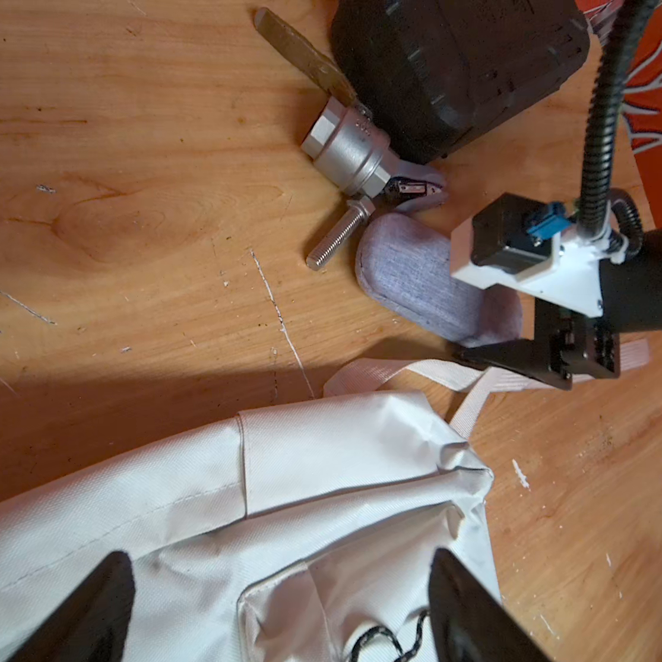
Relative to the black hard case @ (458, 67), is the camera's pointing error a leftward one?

yes

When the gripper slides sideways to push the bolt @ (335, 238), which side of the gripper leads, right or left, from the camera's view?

right

